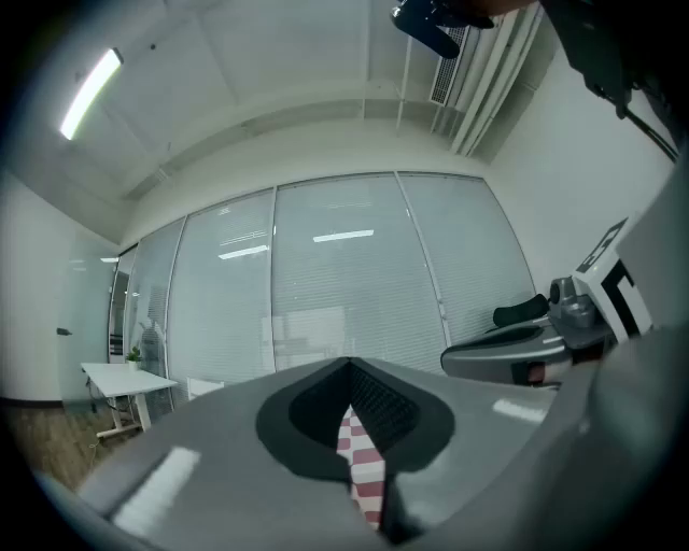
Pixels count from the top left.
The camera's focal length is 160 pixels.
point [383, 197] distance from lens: 1169 mm
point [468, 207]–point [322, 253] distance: 1302 mm
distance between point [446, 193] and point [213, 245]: 1998 mm
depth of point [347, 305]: 944 mm
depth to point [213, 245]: 1093 mm
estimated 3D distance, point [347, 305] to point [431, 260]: 626 mm
